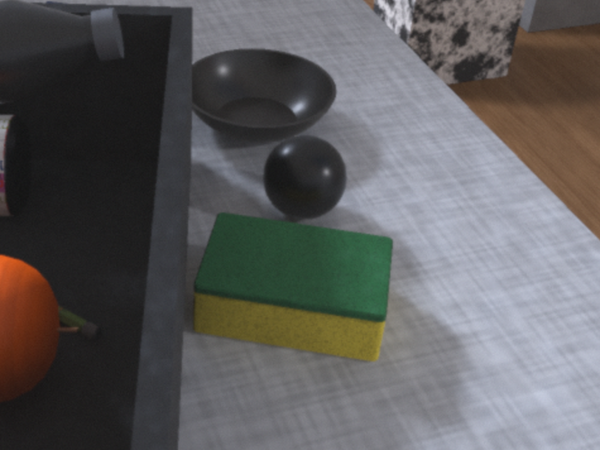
depth of the spot at pixel (267, 170)
=> 23.7 inches.
Distance of the ball at (305, 177) from the lens?
=> 23.1 inches.
From the camera, how far is the sponge at (294, 286)?
=> 20.3 inches.
Could you estimate how far the bowl at (260, 94) is from the camera?
=> 29.1 inches.
